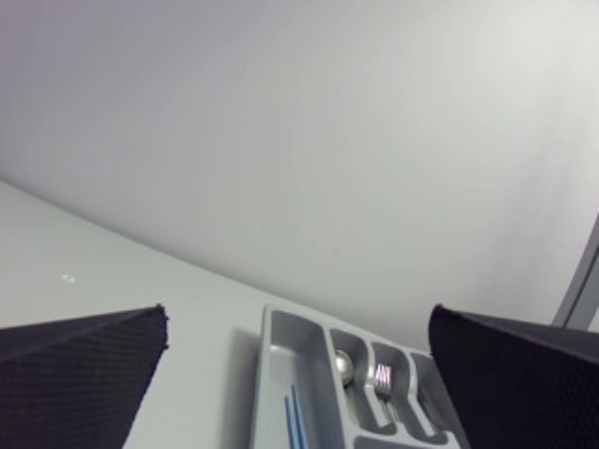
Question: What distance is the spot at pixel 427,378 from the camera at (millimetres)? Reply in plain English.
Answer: From where the picture was taken, the spot at pixel 427,378 is about 585 millimetres away.

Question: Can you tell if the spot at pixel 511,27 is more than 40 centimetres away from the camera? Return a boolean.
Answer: true

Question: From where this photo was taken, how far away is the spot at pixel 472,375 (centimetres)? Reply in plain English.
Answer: The spot at pixel 472,375 lies at roughly 8.0 centimetres from the camera.

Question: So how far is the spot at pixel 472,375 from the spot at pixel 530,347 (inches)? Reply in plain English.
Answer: In the real scene, the spot at pixel 472,375 and the spot at pixel 530,347 are separated by 0.8 inches, point to point.

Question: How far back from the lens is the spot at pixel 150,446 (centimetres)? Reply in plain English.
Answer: The spot at pixel 150,446 appears at a camera distance of 30.5 centimetres.

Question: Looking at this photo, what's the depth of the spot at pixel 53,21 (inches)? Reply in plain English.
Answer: In this image, the depth of the spot at pixel 53,21 is roughly 27.6 inches.

